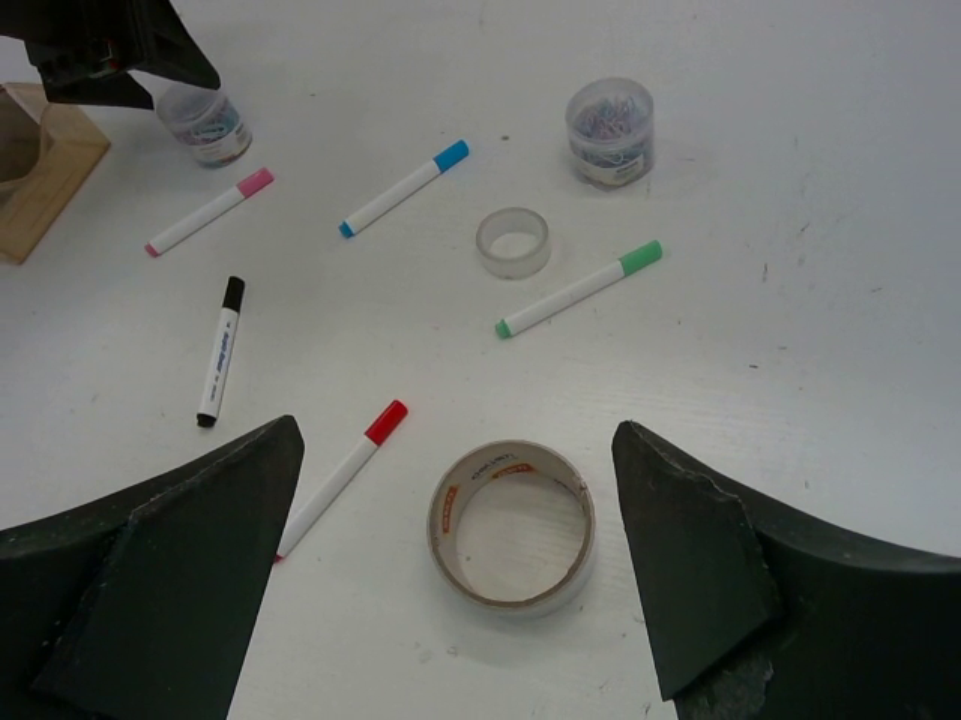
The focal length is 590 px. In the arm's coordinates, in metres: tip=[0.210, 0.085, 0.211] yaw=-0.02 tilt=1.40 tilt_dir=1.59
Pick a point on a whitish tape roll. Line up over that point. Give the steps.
Whitish tape roll: at (511, 525)
Going straight down, the gripper lands at: (546, 573)
Offset right in the picture ≈ -0.019 m
Offset up in the picture ≈ 0.027 m
Picture right, in the arm's axes = (cos(yaw), sin(yaw)) = (cos(-0.02), sin(-0.02)) = (1.000, -0.020)
Picture up, in the arm's axes = (-sin(yaw), cos(yaw)) = (0.020, 1.000)
Move = offset right · picture right + offset up · picture up = -0.019 · (1.000, -0.020) + 0.027 · (0.020, 1.000) = (-0.018, 0.027) m
Goal = tip + move = (0.210, 0.085) + (-0.018, 0.027) = (0.192, 0.112) m
Length of the move = √((-0.018)² + 0.027²) = 0.032 m
Already lined up (within 0.02 m)? 0.032 ≥ 0.02, so no
